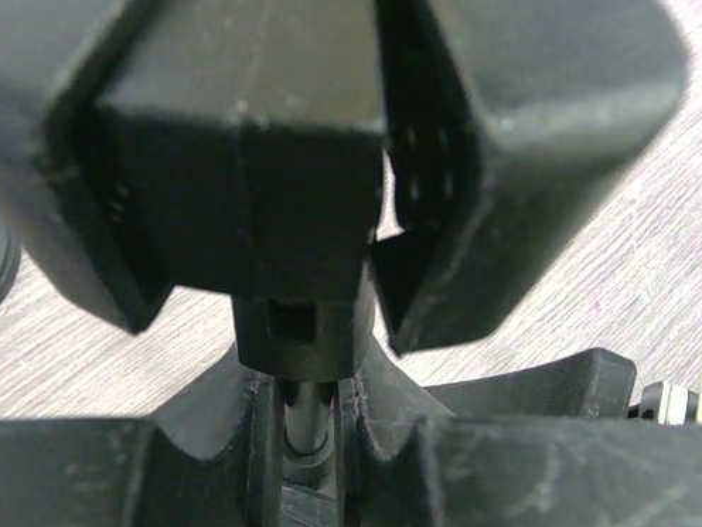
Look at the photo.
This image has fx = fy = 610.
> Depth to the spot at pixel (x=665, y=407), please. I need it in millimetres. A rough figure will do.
145 millimetres.
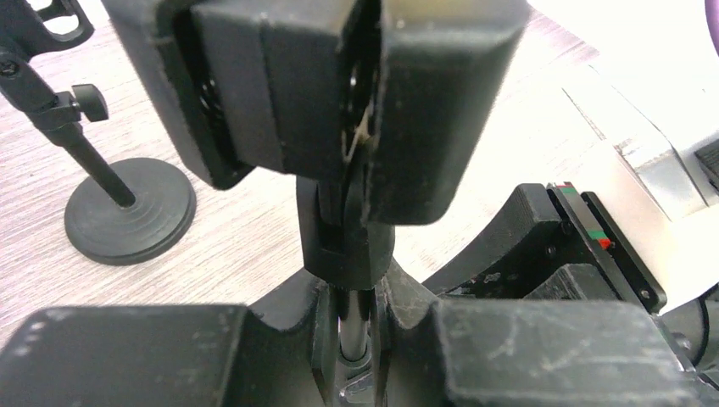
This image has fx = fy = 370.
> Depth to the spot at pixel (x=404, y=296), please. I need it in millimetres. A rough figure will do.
88 millimetres.
